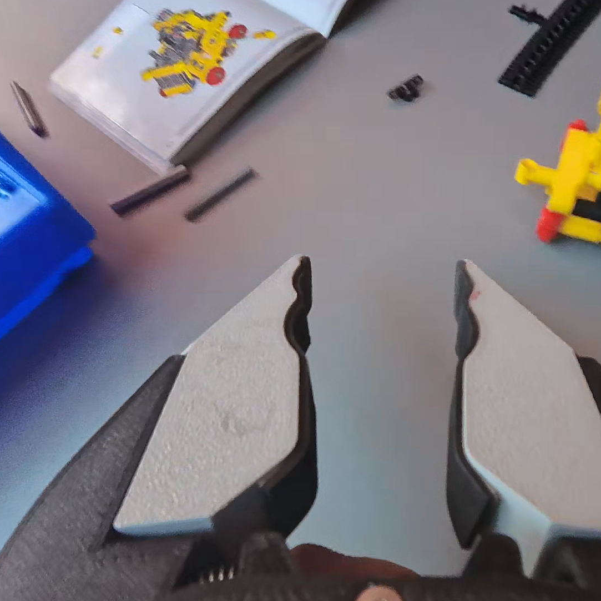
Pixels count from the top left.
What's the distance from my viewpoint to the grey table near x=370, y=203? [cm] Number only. 21.3
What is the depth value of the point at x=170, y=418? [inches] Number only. 3.3
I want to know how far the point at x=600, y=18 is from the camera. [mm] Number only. 230
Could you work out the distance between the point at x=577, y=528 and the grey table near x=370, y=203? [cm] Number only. 17.5
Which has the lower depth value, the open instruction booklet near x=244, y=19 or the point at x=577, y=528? point at x=577, y=528
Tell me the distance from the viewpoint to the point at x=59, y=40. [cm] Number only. 29.6
